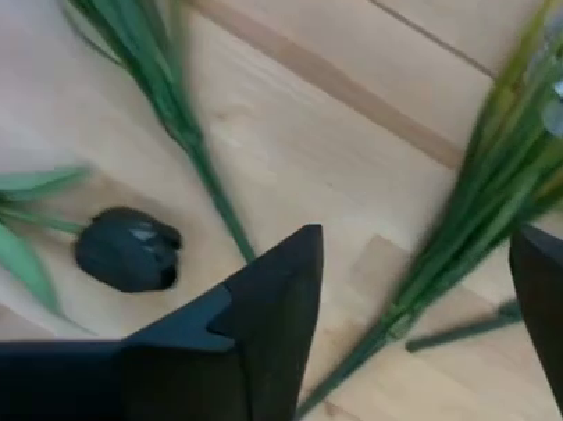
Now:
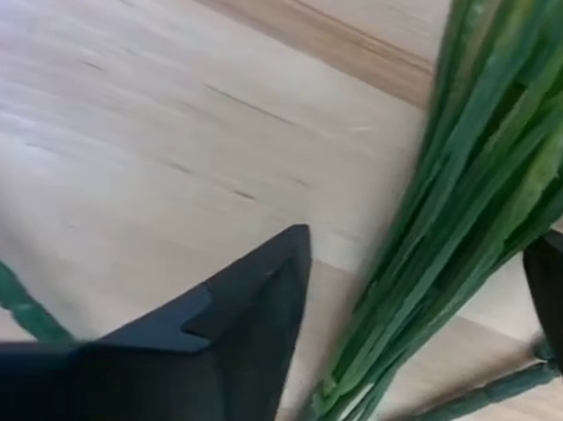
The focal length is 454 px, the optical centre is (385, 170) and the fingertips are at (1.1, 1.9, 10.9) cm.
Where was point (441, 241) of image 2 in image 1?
[457, 235]
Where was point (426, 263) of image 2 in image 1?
[448, 246]
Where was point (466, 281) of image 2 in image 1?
[465, 259]
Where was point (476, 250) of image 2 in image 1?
[476, 241]
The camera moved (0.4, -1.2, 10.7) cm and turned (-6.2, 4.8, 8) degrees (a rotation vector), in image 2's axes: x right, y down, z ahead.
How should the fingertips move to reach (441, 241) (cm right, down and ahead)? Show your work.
Match in image 1: (457, 235)
Lens distortion: small
Corrected for the turn = (457, 235) rotated by (6.2, -4.8, -8) degrees = (423, 177)
Parallax in y = 177 - 241 = -64 px
Pixels from centre = 177 - 170 = 7 px
Depth = (focal length * move down - pixels from centre * move ahead) / parallax = (454 * (-1.2) - 7 * 10.7) / (-64) = (-544.8 - 74.9) / (-64) = -619.7 / (-64) = 9.7 cm
Right of the camera = (x - centre x) * depth / focal length = (441 - 385) * 9.7 / 454 = 1.2 cm
Down from the camera = (y - centre y) * depth / focal length = (241 - 170) * 9.7 / 454 = 1.5 cm
From the fingertips = (right, down, depth) - fingertips = (1.2, 1.5, 9.7) - (1.1, 1.9, 10.9) = (0.1, -0.4, -1.2) cm
Between the fingers? yes
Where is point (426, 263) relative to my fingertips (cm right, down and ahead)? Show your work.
Match in image 1: (448, 246)
Lens distortion: small
Corrected for the turn = (448, 246) rotated by (6.2, -4.8, -8) degrees = (416, 189)
Parallax in y = 189 - 263 = -74 px
Pixels from centre = 189 - 170 = 19 px
Depth = (focal length * move down - pixels from centre * move ahead) / parallax = (454 * (-1.2) - 19 * 10.7) / (-74) = (-544.8 - 203.3) / (-74) = -748.1 / (-74) = 10.1 cm
Right of the camera = (x - centre x) * depth / focal length = (426 - 385) * 10.1 / 454 = 0.9 cm
Down from the camera = (y - centre y) * depth / focal length = (263 - 170) * 10.1 / 454 = 2.1 cm
From the fingertips = (right, down, depth) - fingertips = (0.9, 2.1, 10.1) - (1.1, 1.9, 10.9) = (-0.2, 0.2, -0.8) cm
Between the fingers? yes
